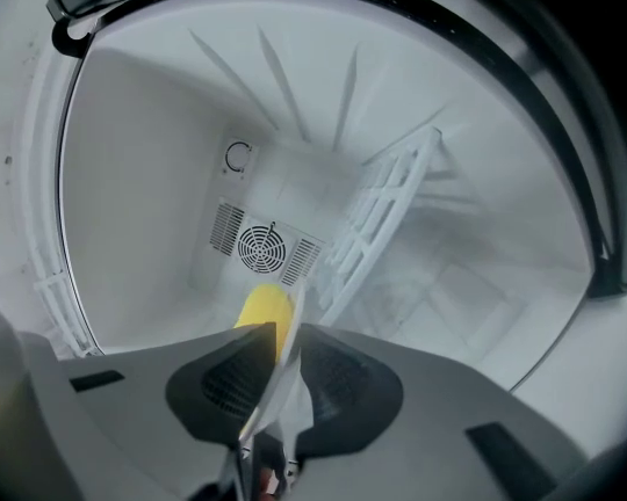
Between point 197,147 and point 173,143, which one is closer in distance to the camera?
point 173,143

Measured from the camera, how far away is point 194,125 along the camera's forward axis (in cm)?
15.1

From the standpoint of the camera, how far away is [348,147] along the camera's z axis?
0.509 ft

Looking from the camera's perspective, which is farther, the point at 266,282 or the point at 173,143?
the point at 266,282

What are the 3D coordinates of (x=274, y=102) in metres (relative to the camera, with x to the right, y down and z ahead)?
(-0.027, -0.117, 0.109)

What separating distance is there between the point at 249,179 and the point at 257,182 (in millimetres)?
14

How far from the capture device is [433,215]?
22.8 cm

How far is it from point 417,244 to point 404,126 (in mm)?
214

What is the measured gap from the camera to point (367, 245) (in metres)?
0.098

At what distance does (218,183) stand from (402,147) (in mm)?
252

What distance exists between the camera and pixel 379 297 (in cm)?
28.8

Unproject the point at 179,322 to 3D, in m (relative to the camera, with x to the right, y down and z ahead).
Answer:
(-0.229, 0.134, 0.245)

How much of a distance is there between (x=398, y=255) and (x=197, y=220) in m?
0.333

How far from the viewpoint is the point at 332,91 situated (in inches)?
2.87

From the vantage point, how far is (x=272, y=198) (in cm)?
24.5

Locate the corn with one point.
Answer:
(264, 307)

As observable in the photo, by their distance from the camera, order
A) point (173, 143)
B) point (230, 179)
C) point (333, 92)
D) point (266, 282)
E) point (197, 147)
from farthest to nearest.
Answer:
1. point (266, 282)
2. point (230, 179)
3. point (197, 147)
4. point (173, 143)
5. point (333, 92)

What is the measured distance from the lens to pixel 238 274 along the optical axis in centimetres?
29.1

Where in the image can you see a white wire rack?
(377, 223)
